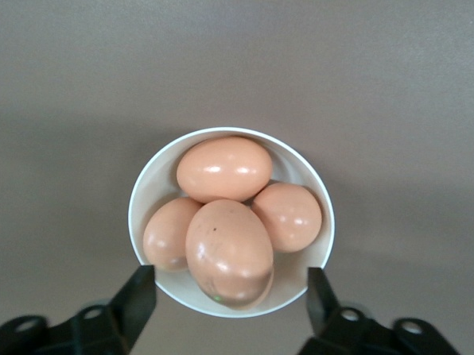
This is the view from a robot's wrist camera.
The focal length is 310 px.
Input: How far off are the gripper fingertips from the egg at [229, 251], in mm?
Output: 28 millimetres
